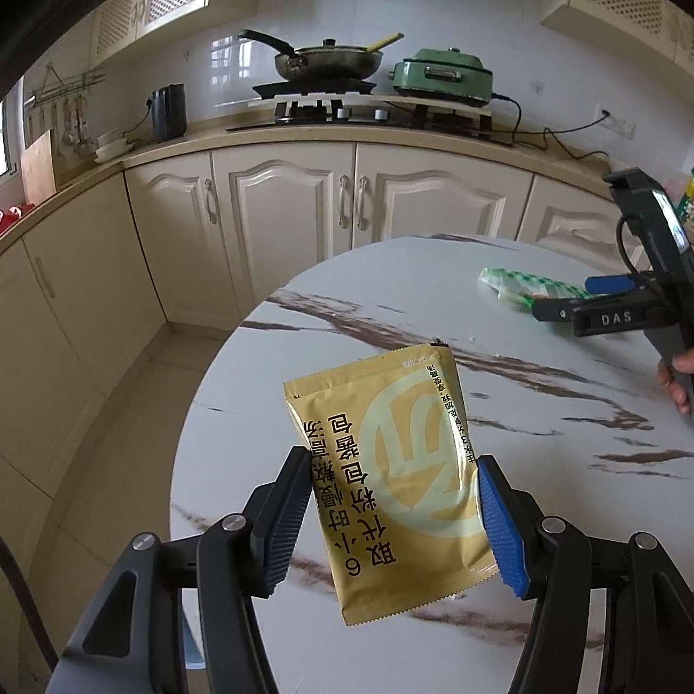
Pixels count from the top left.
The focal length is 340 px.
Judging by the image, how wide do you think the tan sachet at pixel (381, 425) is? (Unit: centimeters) Around 5.5 cm.
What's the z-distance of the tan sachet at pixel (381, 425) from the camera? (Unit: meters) Around 0.114 m.
